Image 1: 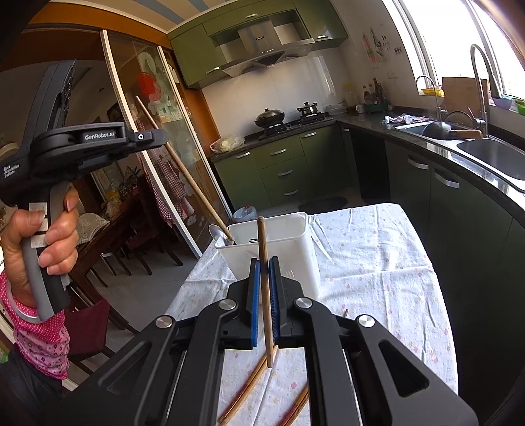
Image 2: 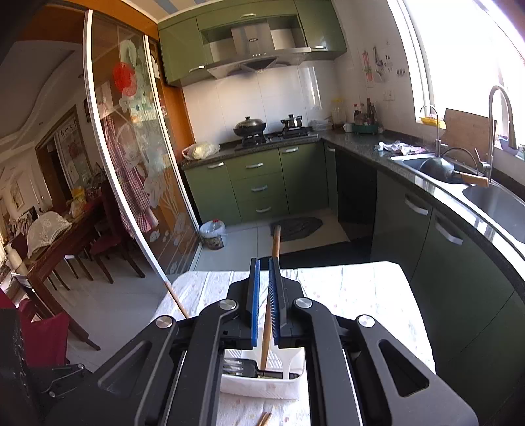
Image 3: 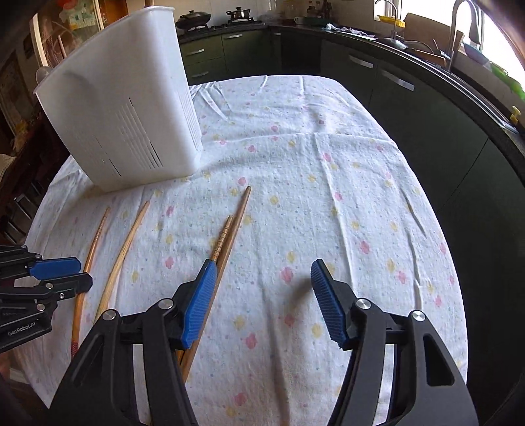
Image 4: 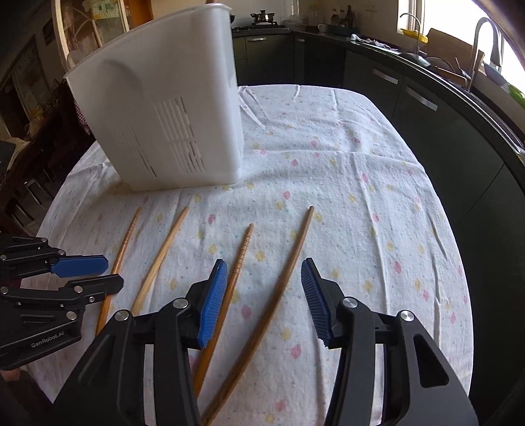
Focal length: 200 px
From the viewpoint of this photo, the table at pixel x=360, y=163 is 20 cm away.
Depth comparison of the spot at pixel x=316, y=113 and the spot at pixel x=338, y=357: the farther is the spot at pixel x=316, y=113.
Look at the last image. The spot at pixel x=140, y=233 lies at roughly 17 cm from the camera.
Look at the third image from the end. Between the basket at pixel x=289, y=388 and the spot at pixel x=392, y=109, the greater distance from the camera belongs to the spot at pixel x=392, y=109.
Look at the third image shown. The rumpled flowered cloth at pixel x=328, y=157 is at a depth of 19 cm.
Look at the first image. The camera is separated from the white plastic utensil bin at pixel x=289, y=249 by 27 cm.
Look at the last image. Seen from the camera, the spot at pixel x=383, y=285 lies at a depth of 13 cm.
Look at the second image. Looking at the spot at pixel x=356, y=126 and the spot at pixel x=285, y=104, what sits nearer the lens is the spot at pixel x=356, y=126.
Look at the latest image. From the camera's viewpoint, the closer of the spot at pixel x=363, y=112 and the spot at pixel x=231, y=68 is the spot at pixel x=231, y=68.
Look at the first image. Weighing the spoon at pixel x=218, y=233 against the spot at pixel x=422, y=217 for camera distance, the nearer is the spoon at pixel x=218, y=233.
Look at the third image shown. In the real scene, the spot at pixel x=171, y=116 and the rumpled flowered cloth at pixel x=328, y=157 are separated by 15 cm, point to point.
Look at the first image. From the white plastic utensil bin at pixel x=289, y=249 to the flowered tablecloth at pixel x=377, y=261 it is 22 cm.
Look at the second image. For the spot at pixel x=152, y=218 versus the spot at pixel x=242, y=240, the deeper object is the spot at pixel x=242, y=240.
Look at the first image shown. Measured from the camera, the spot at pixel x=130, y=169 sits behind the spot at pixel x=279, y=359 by 208 cm.
